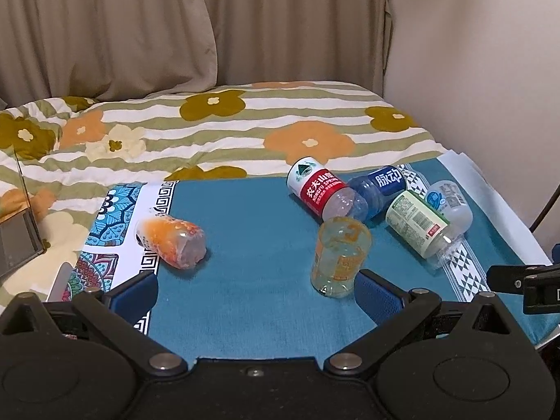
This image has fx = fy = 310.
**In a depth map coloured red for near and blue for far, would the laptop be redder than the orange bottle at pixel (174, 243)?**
no

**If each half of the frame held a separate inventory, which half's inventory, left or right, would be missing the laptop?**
right

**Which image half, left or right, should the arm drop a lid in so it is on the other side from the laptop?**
right

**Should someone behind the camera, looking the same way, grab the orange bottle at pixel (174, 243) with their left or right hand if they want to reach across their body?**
right

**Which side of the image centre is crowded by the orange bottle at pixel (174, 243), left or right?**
left

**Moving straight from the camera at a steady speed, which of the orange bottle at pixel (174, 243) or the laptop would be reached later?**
the laptop

